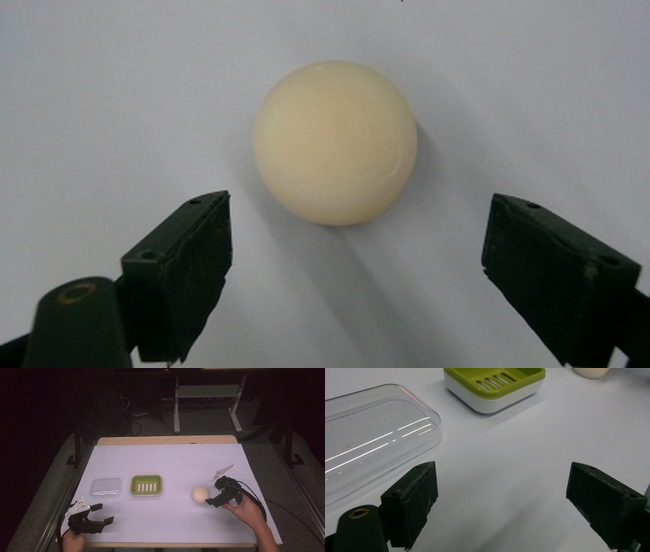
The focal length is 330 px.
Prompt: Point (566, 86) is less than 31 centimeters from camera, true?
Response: yes

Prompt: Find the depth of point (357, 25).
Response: 17.2 centimeters

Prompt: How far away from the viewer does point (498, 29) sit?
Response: 17.0 centimeters

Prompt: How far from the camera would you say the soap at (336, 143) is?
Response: 12.3 centimeters

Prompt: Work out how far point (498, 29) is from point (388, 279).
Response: 13.8 centimeters

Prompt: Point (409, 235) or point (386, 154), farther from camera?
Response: point (409, 235)

